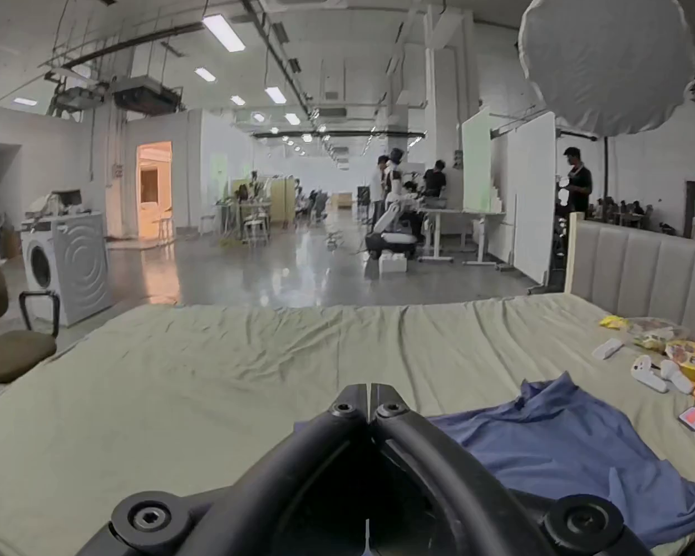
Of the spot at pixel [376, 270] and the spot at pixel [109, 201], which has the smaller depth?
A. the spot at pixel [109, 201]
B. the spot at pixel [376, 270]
B.
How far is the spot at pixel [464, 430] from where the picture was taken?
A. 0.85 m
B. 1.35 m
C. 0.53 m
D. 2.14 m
C.
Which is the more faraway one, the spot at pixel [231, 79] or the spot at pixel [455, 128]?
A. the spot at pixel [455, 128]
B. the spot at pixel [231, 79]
B.
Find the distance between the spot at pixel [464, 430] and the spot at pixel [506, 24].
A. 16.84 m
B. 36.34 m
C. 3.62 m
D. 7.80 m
D.
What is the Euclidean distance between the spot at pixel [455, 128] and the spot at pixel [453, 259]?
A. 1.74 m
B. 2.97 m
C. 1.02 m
B.
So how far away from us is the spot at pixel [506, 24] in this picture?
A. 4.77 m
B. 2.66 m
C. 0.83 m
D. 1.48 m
A.
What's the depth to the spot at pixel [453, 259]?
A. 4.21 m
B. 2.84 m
A.
